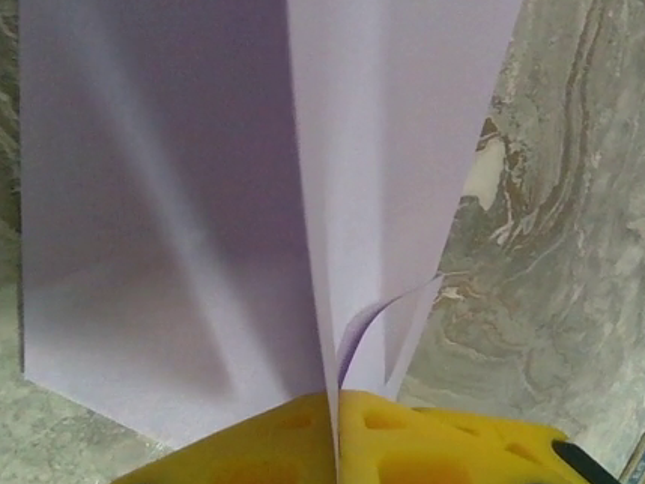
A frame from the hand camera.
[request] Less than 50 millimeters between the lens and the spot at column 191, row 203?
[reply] No.
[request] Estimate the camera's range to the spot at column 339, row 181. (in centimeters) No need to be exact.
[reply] About 11 centimeters.
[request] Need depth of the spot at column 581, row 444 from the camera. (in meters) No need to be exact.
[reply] About 0.35 meters.
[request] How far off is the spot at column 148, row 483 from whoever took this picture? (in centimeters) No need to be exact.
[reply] About 7 centimeters.
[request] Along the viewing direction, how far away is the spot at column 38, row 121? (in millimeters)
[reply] About 77 millimeters.
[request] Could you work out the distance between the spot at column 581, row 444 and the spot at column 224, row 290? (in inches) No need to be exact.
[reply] About 12 inches.
